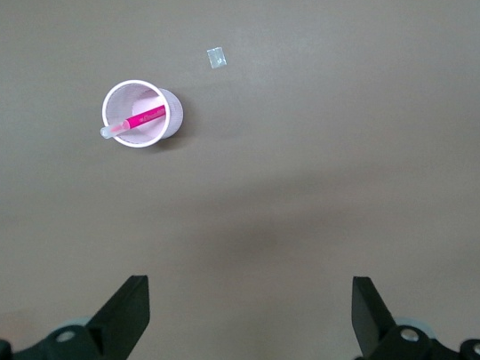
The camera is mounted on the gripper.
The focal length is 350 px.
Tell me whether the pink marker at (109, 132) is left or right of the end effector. Left for the pink marker at (109, 132).
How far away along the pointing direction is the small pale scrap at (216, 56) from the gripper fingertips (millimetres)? Looks like 398 millimetres.
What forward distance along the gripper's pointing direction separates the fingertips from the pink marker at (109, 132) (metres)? Roughly 0.297 metres.
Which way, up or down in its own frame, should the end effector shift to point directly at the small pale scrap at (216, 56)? Shift up.
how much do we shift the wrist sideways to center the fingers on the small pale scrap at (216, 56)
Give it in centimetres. Best guess: 8.1 centimetres left.
